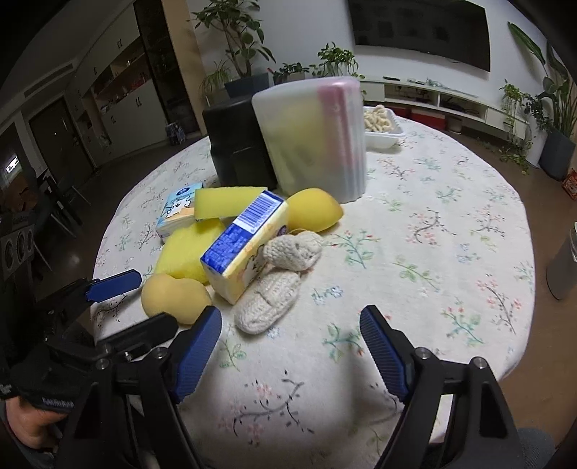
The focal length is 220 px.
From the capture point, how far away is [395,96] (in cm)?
142.6

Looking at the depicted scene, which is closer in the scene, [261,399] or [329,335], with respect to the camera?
[261,399]

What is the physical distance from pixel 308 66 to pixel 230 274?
6.855 feet

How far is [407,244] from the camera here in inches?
6.79

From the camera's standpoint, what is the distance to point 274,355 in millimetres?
132

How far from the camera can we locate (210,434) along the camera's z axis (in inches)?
3.78

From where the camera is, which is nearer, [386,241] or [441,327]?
[441,327]

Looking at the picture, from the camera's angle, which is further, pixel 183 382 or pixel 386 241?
pixel 386 241

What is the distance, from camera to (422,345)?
116 millimetres

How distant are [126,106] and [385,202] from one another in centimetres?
356.1

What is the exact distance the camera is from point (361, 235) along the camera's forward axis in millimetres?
188

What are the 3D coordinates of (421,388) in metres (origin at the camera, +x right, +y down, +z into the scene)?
(0.043, 0.045, 0.053)

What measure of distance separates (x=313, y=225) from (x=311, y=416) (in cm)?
14.4

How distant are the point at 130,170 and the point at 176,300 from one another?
288.6 centimetres

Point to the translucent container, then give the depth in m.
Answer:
(314,138), 0.179 m

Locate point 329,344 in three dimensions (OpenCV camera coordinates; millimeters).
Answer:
(26, 60, 131)

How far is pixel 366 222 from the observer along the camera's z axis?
198 mm

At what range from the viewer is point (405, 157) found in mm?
273
